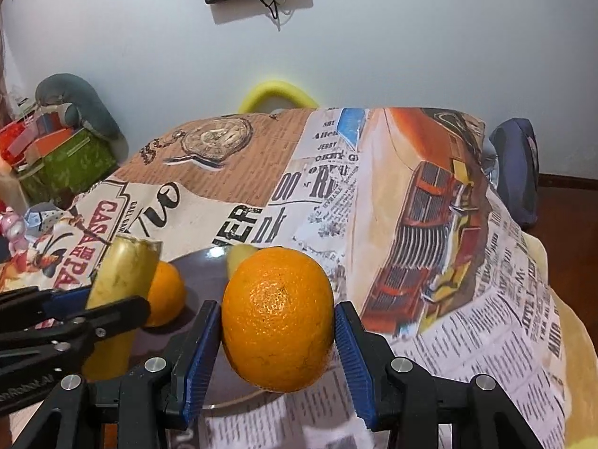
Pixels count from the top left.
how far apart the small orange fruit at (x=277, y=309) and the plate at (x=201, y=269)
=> 223 millimetres
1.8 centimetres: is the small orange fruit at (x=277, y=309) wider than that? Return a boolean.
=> True
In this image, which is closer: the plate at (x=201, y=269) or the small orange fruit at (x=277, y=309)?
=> The small orange fruit
